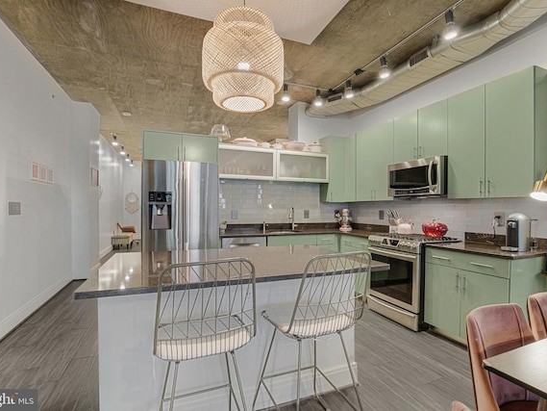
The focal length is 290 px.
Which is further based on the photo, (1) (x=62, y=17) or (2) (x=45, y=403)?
(1) (x=62, y=17)

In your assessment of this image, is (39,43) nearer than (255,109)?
No

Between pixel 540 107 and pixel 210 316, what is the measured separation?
299cm

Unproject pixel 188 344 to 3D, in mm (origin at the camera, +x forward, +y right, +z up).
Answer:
(1432, -412, -676)

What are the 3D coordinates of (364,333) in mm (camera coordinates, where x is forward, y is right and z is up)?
(2869, 906, -1264)

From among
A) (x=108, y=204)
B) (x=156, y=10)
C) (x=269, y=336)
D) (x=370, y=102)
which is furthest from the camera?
(x=108, y=204)

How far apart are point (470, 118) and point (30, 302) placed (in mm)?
5025

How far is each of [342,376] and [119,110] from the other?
5303 mm

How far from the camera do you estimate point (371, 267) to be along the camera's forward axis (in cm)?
176

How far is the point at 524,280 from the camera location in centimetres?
226

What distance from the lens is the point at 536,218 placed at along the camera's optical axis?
8.27 feet

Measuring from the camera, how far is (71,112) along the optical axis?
4729 millimetres

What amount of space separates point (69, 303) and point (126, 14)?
3392 mm

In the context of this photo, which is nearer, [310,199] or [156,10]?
[156,10]

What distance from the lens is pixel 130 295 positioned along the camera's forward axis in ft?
4.89

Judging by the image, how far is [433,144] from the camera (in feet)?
10.3

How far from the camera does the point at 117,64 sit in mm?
3413

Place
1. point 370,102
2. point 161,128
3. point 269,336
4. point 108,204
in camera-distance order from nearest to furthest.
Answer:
1. point 269,336
2. point 370,102
3. point 161,128
4. point 108,204

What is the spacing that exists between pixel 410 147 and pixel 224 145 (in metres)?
2.36

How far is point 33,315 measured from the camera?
3.34m

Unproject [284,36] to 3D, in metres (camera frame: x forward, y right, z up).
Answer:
(2.71, 0.10, 1.57)

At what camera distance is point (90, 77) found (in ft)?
12.6

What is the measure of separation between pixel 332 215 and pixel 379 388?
3089 mm
